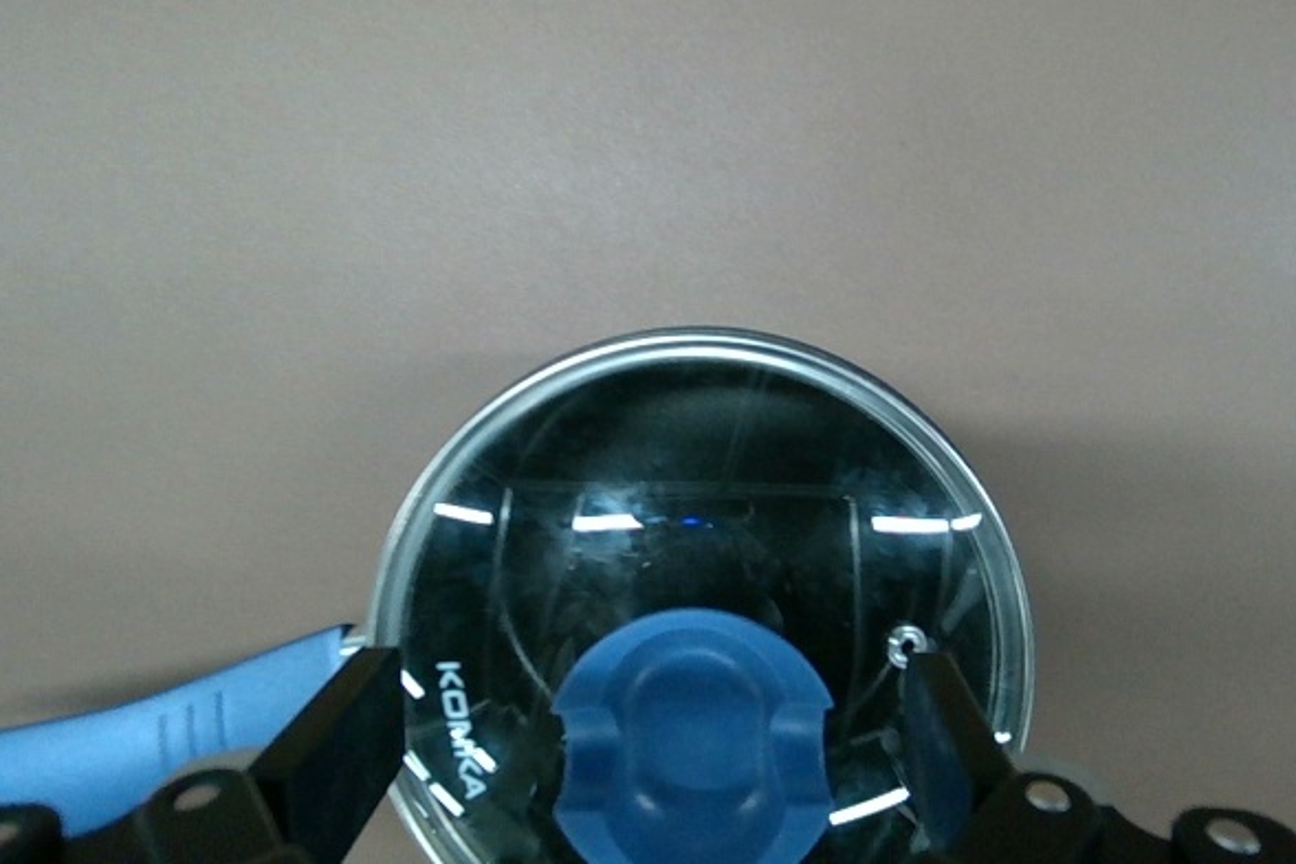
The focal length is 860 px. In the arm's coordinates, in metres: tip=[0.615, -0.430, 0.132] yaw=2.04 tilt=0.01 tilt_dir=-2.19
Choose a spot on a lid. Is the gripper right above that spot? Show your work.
Lid: at (716, 469)
Where the gripper would land: (660, 650)
Error right in the picture ~ 0.011 m
Error up in the picture ~ 0.026 m
Picture right, in the arm's axes = (cos(yaw), sin(yaw)) = (cos(2.04), sin(2.04)) = (-0.452, 0.892)
Picture up, in the arm's axes = (-sin(yaw), cos(yaw)) = (-0.892, -0.452)
Move = error right * picture right + error up * picture up = 0.011 * (-0.452, 0.892) + 0.026 * (-0.892, -0.452) = (-0.028, -0.002) m
New position = tip + move = (0.615, -0.430) + (-0.028, -0.002) = (0.587, -0.432) m
Length of the move = sqrt((-0.028)**2 + (-0.002)**2) = 0.028 m
Lined up (within 0.02 m)? 0.028 >= 0.02, so no
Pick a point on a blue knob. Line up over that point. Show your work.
Blue knob: at (692, 711)
Where the gripper would land: (660, 650)
Error right in the picture ~ 0.005 m
Error up in the picture ~ -0.014 m
Picture right, in the arm's axes = (cos(yaw), sin(yaw)) = (cos(2.04), sin(2.04)) = (-0.452, 0.892)
Picture up, in the arm's axes = (-sin(yaw), cos(yaw)) = (-0.892, -0.452)
Move = error right * picture right + error up * picture up = 0.005 * (-0.452, 0.892) + (-0.014) * (-0.892, -0.452) = (0.010, 0.011) m
New position = tip + move = (0.615, -0.430) + (0.010, 0.011) = (0.625, -0.419) m
Length of the move = sqrt(0.010**2 + 0.011**2) = 0.015 m
Lined up before moving (within 0.02 m)? 0.015 < 0.02, so yes
